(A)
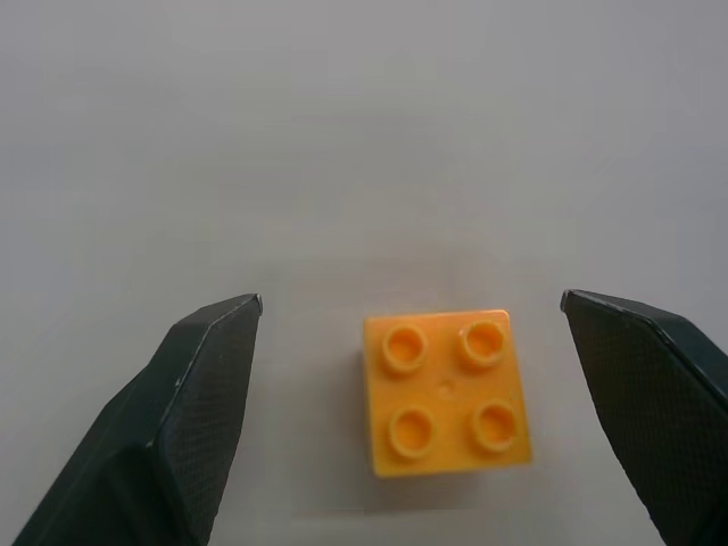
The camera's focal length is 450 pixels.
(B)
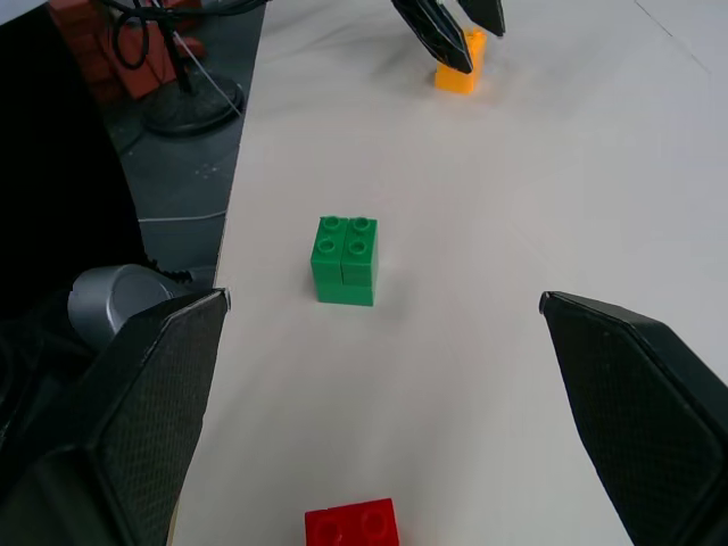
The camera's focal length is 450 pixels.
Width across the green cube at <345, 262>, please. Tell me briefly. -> Close to 1.2 inches.
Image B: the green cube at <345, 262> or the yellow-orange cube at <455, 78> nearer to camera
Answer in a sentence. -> The green cube is nearer.
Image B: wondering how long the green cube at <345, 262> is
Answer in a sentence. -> I'd put the green cube at <345, 262> at 1.8 inches.
